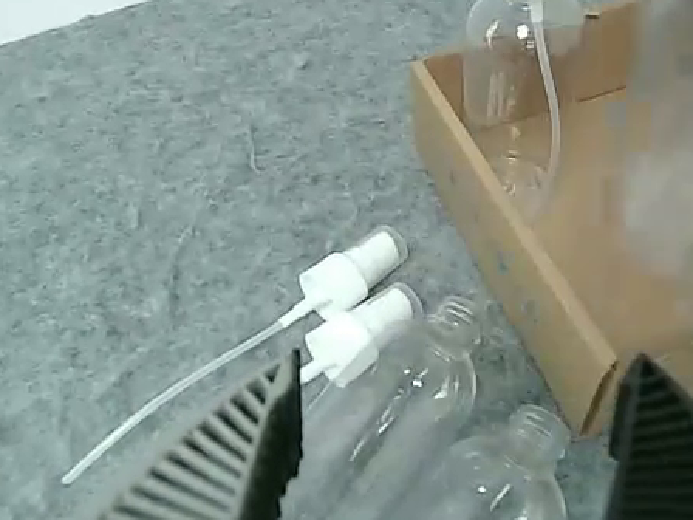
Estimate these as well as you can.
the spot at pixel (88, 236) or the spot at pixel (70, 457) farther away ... the spot at pixel (88, 236)
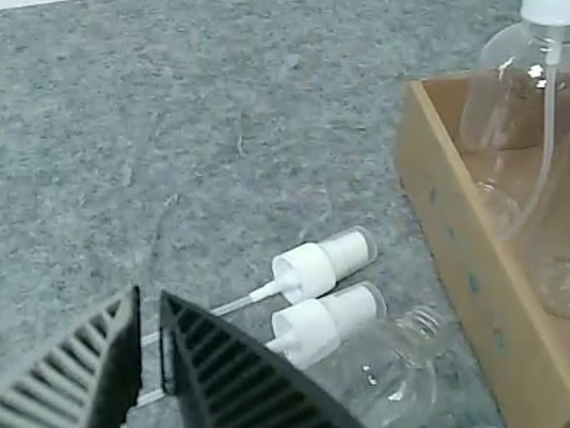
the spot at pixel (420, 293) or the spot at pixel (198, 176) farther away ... the spot at pixel (198, 176)
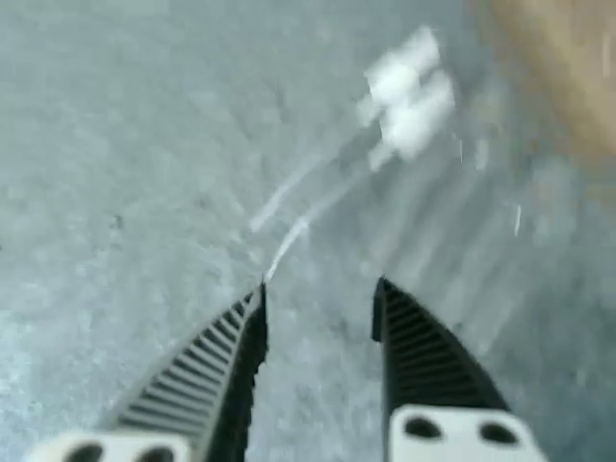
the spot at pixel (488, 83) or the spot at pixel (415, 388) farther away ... the spot at pixel (488, 83)
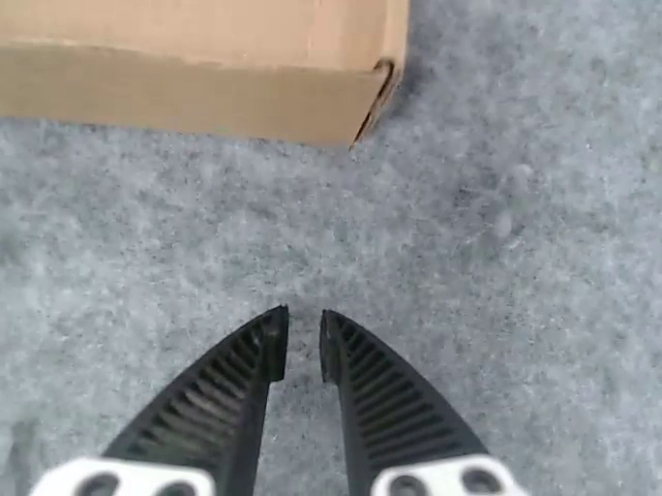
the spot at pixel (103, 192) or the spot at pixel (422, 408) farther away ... the spot at pixel (103, 192)
